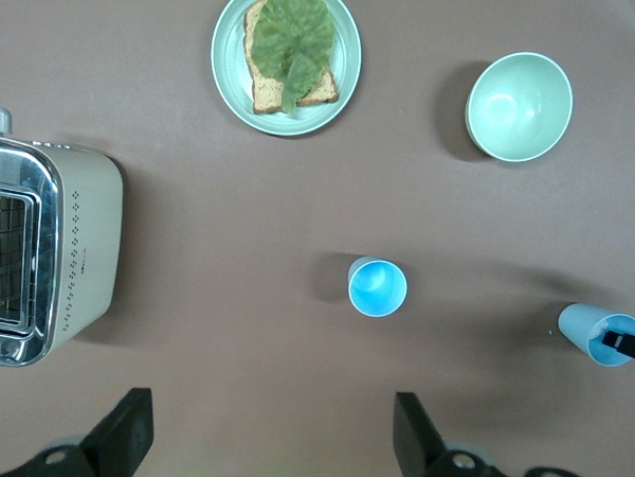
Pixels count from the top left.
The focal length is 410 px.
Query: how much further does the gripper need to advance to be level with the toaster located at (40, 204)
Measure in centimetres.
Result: The toaster located at (40, 204) is 27.2 cm ahead.
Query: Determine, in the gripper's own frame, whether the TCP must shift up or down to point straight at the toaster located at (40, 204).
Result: It's up in the gripper's frame.
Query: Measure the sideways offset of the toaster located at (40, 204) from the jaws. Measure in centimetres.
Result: About 26.2 cm left, I think.
